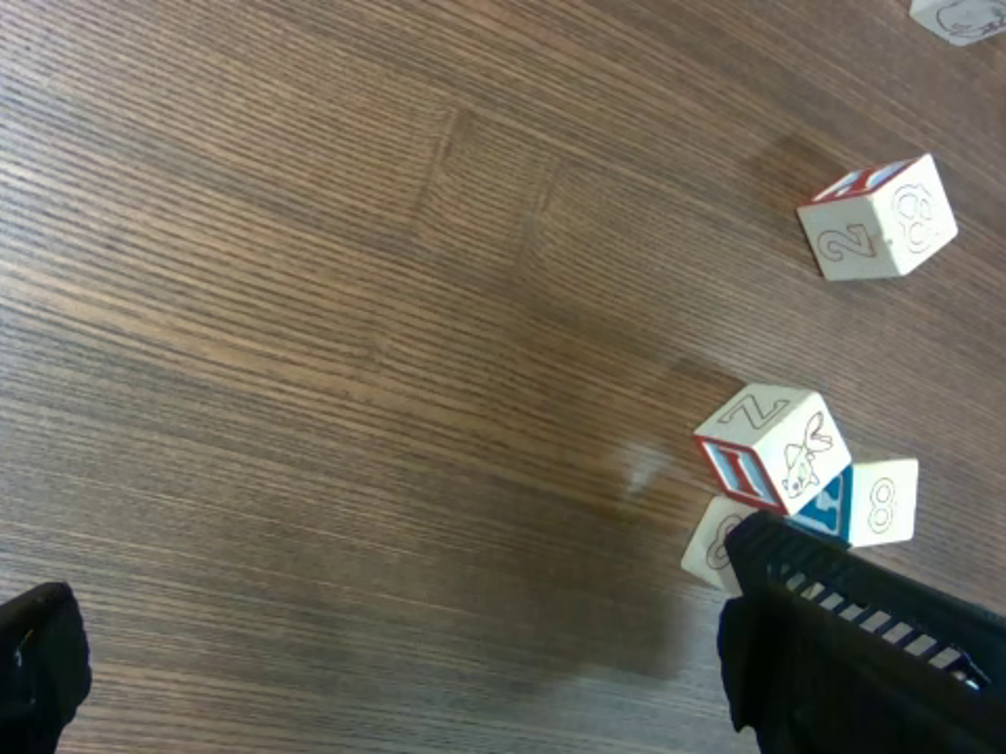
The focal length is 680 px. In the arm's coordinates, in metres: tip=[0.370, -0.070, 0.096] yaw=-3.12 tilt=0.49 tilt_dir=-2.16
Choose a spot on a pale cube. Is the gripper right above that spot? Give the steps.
Pale cube: pixel (709, 566)
Going straight down, the gripper lands at: (304, 472)
Error right in the picture ≈ 0.143 m
Error up in the picture ≈ -0.040 m
Picture right, in the arm's axes = (cos(yaw), sin(yaw)) = (cos(-3.12), sin(-3.12)) = (-1.000, -0.022)
Picture up, in the arm's axes = (-sin(yaw), cos(yaw)) = (0.022, -1.000)
Move = error right × picture right + error up × picture up = 0.143 × (-1.000, -0.022) + (-0.040) × (0.022, -1.000) = (-0.144, 0.037) m
New position = tip + move = (0.370, -0.070) + (-0.144, 0.037) = (0.226, -0.033) m
Distance to move = √((-0.144)² + 0.037²) = 0.149 m
Lined up (within 0.02 m)? 0.149 ≥ 0.02, so no
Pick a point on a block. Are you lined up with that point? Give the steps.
Block: pixel (877, 220)
Going straight down, the gripper lands at: (304, 472)
Error right in the picture ≈ 0.179 m
Error up in the picture ≈ 0.079 m
Picture right, in the arm's axes = (cos(yaw), sin(yaw)) = (cos(-3.12), sin(-3.12)) = (-1.000, -0.022)
Picture up, in the arm's axes = (-sin(yaw), cos(yaw)) = (0.022, -1.000)
Move = error right × picture right + error up × picture up = 0.179 × (-1.000, -0.022) + 0.079 × (0.022, -1.000) = (-0.177, -0.083) m
New position = tip + move = (0.370, -0.070) + (-0.177, -0.083) = (0.193, -0.153) m
Distance to move = √((-0.177)² + (-0.083)²) = 0.195 m
Lined up (within 0.02 m)? 0.195 ≥ 0.02, so no
